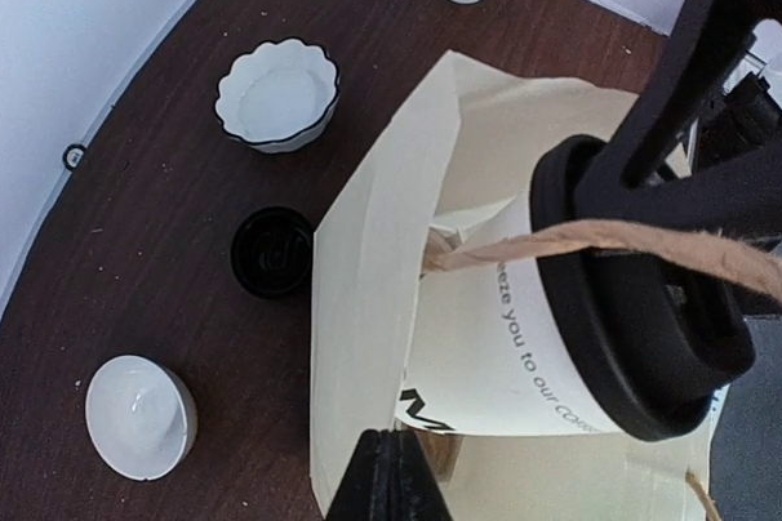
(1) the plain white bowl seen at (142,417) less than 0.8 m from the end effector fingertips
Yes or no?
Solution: Yes
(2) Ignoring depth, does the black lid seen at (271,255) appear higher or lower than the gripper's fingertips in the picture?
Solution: In the picture, the black lid seen at (271,255) appears higher than the gripper's fingertips.
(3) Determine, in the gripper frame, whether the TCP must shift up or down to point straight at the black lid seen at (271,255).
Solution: Move down.
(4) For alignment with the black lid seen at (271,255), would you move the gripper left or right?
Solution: Hmm, left.
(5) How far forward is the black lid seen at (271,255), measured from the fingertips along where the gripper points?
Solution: I'd say 301 mm.
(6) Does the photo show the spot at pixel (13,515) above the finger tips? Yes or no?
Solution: No.
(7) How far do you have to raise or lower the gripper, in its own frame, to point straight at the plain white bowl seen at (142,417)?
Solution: Move 238 mm down.
